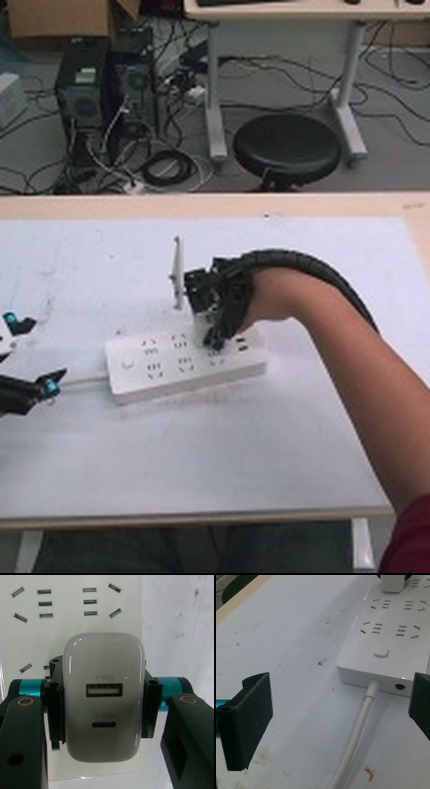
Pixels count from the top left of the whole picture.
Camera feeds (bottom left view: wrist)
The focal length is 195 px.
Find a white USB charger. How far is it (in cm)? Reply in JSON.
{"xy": [101, 697], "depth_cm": 8.8}
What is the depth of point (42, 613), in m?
0.109
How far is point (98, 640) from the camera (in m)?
0.085
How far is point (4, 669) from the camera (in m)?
0.114
